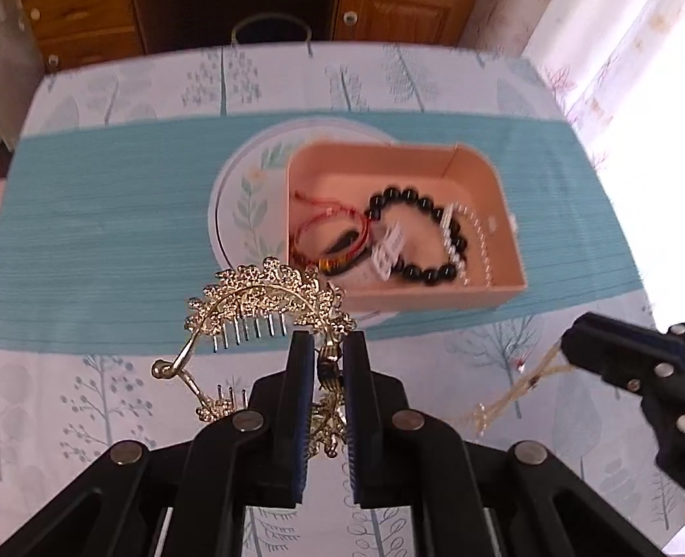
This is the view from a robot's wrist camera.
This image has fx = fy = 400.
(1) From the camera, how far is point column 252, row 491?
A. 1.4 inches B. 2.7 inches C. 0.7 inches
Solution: B. 2.7 inches
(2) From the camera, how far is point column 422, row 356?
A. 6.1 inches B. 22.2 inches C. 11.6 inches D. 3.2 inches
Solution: C. 11.6 inches
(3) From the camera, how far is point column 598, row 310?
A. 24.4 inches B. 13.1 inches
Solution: B. 13.1 inches
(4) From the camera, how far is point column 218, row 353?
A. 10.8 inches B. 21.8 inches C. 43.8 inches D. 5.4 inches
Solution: A. 10.8 inches
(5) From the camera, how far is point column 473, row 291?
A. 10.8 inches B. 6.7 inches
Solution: A. 10.8 inches
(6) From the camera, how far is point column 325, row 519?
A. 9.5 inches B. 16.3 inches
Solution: A. 9.5 inches
